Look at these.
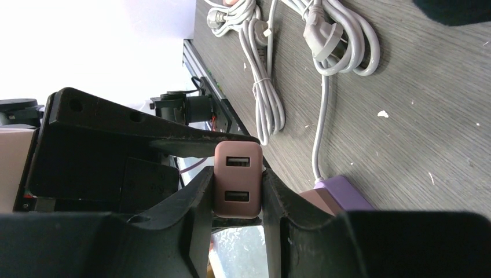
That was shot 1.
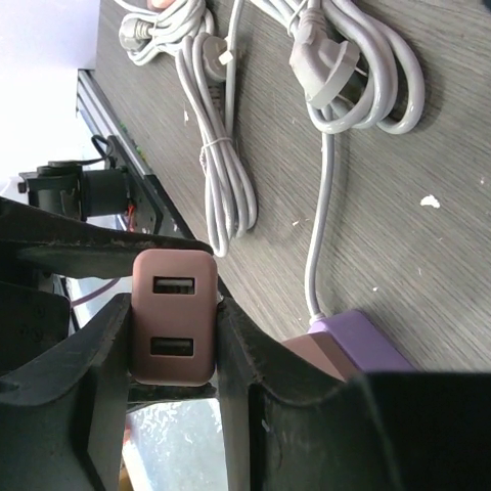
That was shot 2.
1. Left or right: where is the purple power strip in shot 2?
right
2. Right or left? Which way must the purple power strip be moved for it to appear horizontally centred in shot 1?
left
